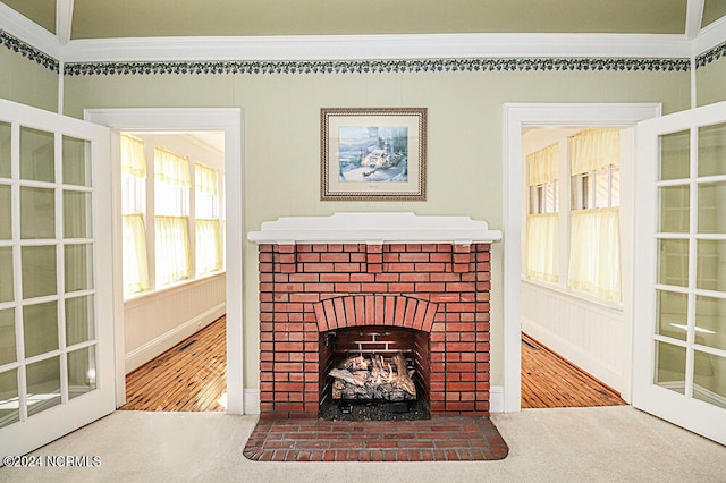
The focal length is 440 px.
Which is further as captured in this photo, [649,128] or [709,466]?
[649,128]

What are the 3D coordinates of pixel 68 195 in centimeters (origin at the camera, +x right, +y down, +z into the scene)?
(-181, -28, 268)

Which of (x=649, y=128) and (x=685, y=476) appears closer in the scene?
(x=685, y=476)

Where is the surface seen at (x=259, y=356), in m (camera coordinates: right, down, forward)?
(-0.70, 0.78, 2.94)

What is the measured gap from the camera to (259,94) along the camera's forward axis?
9.58ft

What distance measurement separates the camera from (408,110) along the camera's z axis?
2.89m

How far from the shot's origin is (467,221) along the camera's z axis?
9.27 ft

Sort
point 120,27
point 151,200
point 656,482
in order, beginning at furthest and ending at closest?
point 151,200, point 120,27, point 656,482

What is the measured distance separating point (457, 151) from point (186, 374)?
286 centimetres

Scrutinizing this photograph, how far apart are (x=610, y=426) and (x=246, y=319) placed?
2.42 m

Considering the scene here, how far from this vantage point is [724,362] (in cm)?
254

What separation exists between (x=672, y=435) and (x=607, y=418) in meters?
0.34

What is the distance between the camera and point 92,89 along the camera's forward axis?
2.95m

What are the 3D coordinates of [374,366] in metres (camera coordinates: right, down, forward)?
(0.08, 0.88, 3.05)

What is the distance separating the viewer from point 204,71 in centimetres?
293

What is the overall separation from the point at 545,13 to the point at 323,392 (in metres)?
2.80

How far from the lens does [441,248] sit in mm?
2803

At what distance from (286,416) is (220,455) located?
51cm

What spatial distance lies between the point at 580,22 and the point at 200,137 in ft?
14.1

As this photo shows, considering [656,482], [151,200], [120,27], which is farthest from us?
[151,200]

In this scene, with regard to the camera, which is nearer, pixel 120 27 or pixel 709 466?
pixel 709 466

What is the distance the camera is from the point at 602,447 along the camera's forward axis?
2453 mm

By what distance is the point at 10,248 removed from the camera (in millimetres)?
2379
